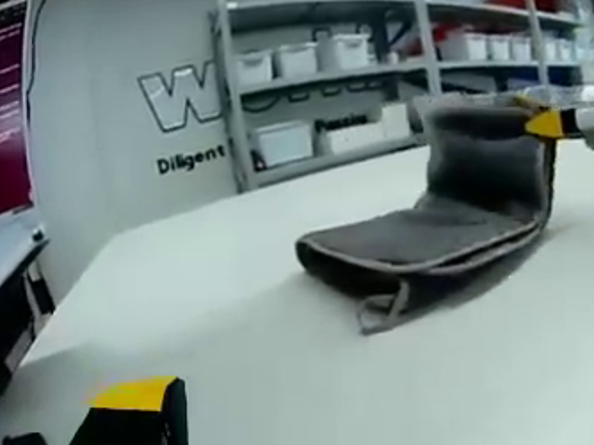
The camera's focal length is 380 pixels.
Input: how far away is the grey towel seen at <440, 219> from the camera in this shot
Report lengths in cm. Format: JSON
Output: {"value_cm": 38.5}
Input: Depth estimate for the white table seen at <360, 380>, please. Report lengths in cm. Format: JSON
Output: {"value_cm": 21.3}
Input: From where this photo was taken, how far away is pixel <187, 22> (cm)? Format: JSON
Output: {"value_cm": 261.6}
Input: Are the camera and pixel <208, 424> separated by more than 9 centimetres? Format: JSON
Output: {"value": true}
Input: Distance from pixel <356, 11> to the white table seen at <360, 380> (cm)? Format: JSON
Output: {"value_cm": 313.0}
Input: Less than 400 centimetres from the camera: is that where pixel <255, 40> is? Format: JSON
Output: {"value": true}
